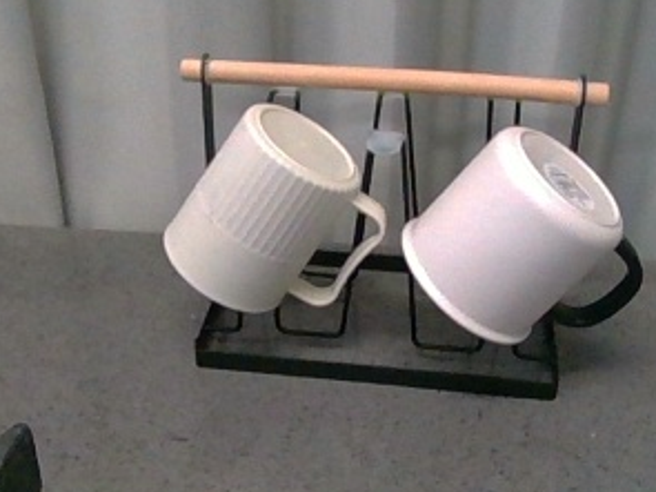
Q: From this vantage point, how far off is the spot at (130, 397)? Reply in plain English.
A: The spot at (130, 397) has a depth from the camera of 53.4 centimetres.
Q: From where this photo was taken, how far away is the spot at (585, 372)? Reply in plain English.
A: From where the picture was taken, the spot at (585, 372) is about 55.9 centimetres away.
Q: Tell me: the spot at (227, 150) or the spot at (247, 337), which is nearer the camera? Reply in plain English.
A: In the depth comparison of the spot at (227, 150) and the spot at (247, 337), the closer one is the spot at (227, 150).
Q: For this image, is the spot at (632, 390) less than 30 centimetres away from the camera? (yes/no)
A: no
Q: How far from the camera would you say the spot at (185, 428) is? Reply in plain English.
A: The spot at (185, 428) has a depth from the camera of 51.2 centimetres.
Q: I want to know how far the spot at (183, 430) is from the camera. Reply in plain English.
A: The distance from the camera to the spot at (183, 430) comes out to 51.0 centimetres.
